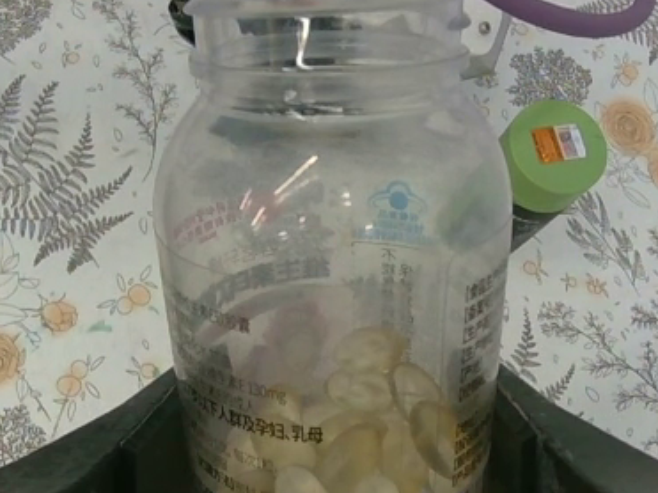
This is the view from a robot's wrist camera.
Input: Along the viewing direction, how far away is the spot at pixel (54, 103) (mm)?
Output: Roughly 421 mm.
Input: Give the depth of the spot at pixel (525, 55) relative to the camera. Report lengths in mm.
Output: Roughly 472 mm.
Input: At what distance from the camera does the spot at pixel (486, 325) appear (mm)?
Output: 99 mm.
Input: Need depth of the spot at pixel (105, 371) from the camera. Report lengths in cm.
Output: The spot at pixel (105, 371) sits about 37.6 cm away.
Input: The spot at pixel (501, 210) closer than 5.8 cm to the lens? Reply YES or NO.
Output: NO
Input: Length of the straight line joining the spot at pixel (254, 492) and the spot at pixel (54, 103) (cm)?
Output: About 37.9 cm.
